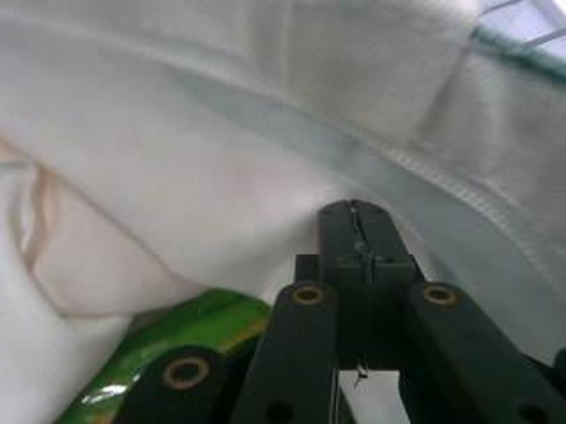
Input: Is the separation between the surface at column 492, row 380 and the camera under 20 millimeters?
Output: No.
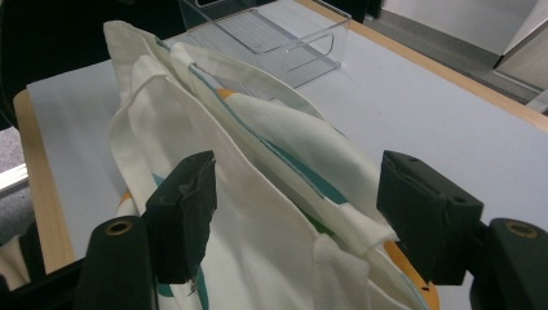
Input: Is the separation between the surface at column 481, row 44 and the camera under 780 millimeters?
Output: No.
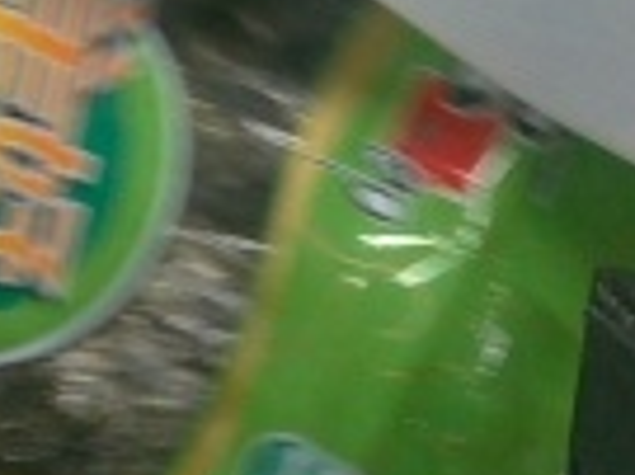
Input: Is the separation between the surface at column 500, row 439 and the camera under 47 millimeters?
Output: No.
